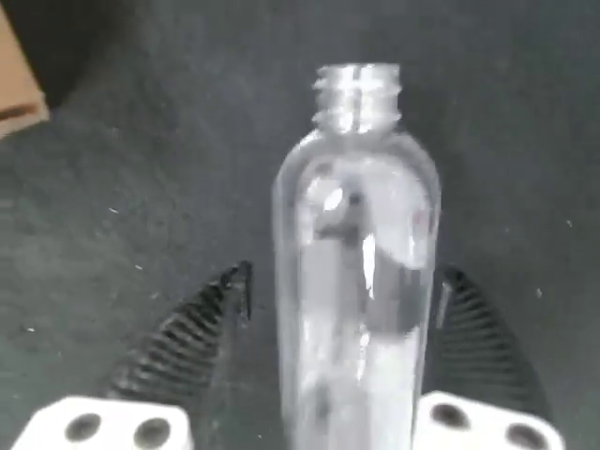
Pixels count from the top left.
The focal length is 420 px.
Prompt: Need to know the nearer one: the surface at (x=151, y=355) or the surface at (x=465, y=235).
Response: The surface at (x=151, y=355)

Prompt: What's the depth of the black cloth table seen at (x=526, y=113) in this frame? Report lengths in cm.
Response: 12.2 cm

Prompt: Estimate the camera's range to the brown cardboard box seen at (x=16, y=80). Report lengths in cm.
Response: 11.2 cm

